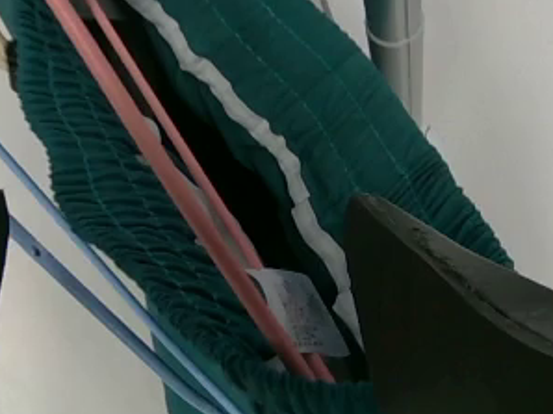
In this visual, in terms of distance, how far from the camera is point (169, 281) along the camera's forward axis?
0.612 ft

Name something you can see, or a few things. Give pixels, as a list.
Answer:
- pink hanger (128, 99)

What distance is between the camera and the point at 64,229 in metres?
0.59

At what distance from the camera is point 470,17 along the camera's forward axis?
566 mm

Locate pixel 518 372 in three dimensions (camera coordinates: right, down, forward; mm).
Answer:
(30, 20, 93)

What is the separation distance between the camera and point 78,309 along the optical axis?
0.57m

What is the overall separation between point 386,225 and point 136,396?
45.9cm

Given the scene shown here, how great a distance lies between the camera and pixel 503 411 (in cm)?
9.9

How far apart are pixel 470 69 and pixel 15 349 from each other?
0.42 m

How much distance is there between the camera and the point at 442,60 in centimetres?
55.9

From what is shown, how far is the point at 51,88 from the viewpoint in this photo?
196 millimetres

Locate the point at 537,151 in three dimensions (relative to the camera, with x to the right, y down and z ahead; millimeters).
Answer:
(191, -43, 542)

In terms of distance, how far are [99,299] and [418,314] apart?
18.74 inches

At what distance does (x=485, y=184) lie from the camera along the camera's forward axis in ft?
1.78
